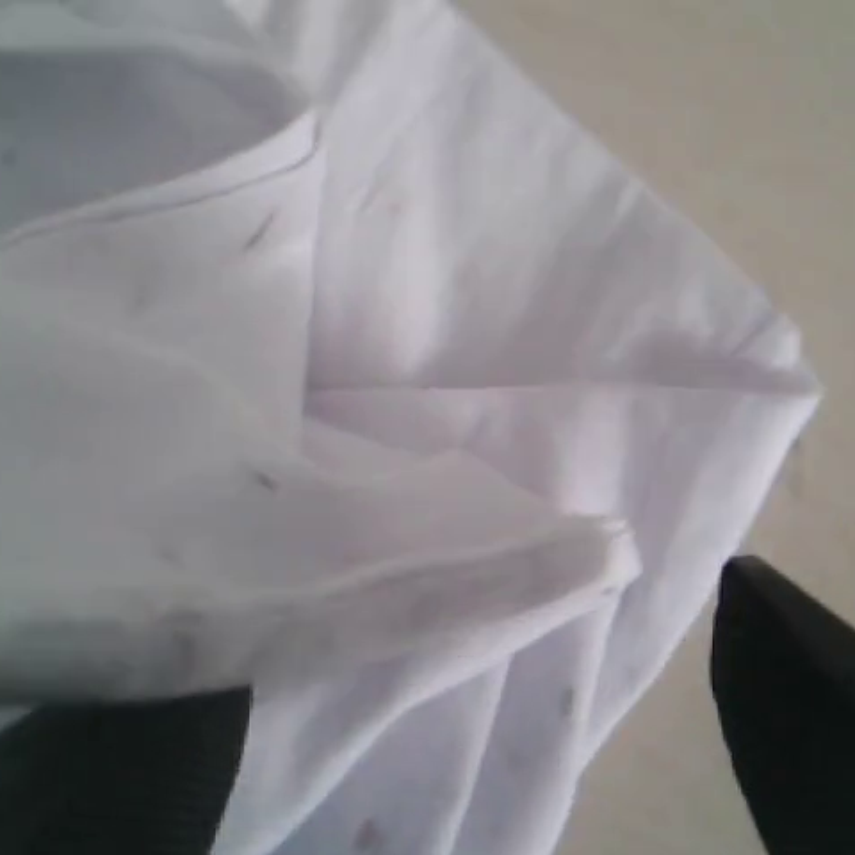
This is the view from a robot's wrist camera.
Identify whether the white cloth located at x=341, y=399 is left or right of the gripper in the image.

Left.

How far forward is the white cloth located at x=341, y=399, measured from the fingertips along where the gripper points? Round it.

Approximately 6 cm.

